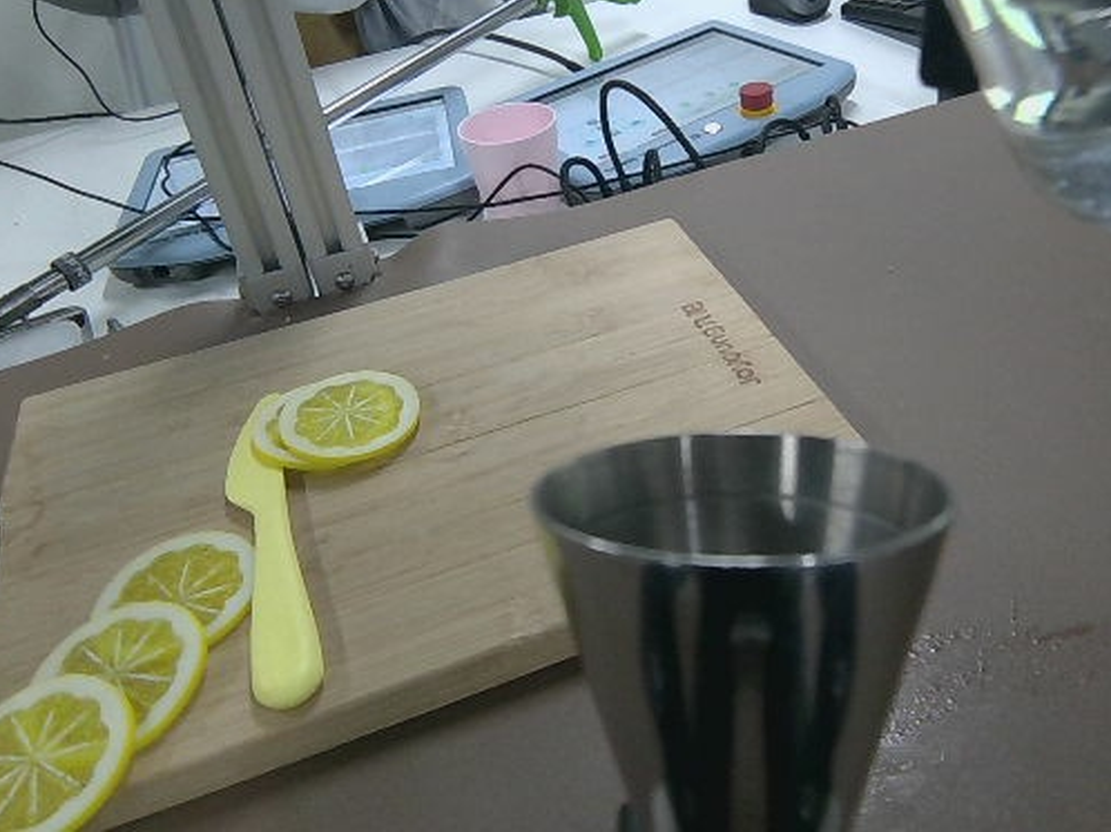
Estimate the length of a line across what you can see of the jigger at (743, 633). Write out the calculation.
True size: about 3.3 cm
Endpoints: (574, 633), (911, 633)
Size in pixels = 911 - 574 = 337 px
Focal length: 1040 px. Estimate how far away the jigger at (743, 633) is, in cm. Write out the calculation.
Depth = focal length * true size / size in pixels = 1040 * 3.3 / 337 = 10.2 cm
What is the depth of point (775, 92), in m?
0.906
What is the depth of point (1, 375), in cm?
53.4
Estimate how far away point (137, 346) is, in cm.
53.5
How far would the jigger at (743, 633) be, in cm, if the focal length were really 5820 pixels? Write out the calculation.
Depth = focal length * true size / size in pixels = 5820 * 3.3 / 337 = 57.0 cm
